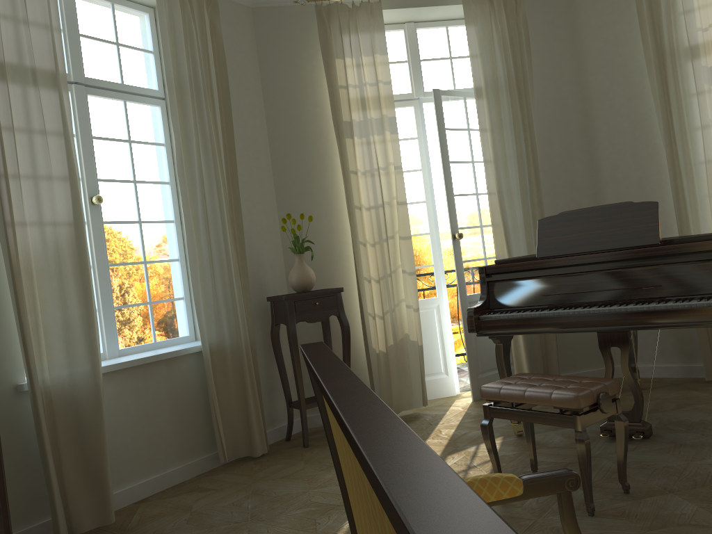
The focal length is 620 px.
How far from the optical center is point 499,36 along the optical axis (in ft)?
17.1

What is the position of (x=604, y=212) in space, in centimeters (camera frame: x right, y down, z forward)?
(150, -33, 372)

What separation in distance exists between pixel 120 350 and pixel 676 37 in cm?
481

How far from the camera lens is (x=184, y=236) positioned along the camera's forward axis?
465 centimetres

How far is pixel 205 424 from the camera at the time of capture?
427 cm

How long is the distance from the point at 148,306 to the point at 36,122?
1.49 metres

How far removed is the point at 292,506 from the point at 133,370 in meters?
1.34

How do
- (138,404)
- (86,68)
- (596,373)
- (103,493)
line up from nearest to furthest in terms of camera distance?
(103,493), (138,404), (86,68), (596,373)

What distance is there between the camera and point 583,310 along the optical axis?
3.50 metres

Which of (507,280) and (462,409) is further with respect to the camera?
(462,409)

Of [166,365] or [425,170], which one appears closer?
[166,365]

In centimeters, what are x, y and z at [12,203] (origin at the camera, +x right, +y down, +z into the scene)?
(-181, -34, 325)

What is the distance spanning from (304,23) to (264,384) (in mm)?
2976

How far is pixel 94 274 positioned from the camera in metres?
4.05

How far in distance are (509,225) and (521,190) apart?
36 cm

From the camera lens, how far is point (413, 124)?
5.58 meters

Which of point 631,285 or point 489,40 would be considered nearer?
point 631,285

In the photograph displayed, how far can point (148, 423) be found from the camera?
3.92m

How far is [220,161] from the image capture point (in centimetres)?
439

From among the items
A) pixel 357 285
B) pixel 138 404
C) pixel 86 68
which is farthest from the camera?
pixel 357 285

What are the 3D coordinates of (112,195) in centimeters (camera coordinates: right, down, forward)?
(-167, -49, 424)

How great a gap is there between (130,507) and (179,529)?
0.60 m

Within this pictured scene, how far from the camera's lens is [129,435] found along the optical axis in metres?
3.81
